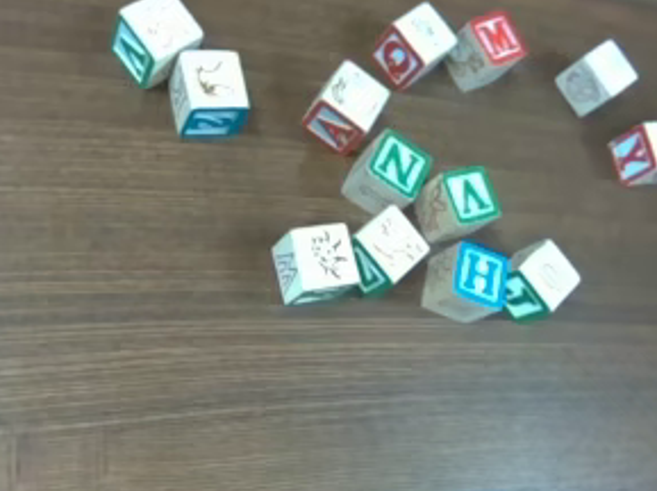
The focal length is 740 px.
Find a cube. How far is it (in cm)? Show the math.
Position in the image: (157, 30)
Opposite edges: (122, 59), (188, 11)
Size in pixels = √((188 - 122)² + (59 - 11)²) = 82 px
Physical size ≈ 3.9 cm
Distance from the camera = focal length × physical size / size in pixels = 740 × 3.9 / 82 = 35.2 cm
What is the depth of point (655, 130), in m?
0.447
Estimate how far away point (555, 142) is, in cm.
45.7
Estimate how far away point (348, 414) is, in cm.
36.3
